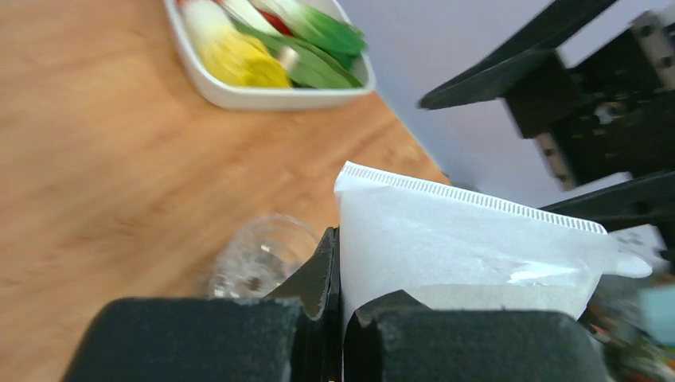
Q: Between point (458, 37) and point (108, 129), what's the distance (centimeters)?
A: My estimate is 66.1 centimeters.
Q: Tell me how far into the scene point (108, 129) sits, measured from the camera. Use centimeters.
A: I'd estimate 45.2 centimeters.
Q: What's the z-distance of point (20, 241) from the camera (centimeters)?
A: 35.9 centimeters or so.
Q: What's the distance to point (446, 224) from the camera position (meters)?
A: 0.115 meters or so.
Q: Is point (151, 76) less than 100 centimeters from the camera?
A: yes
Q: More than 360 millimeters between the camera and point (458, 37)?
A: yes
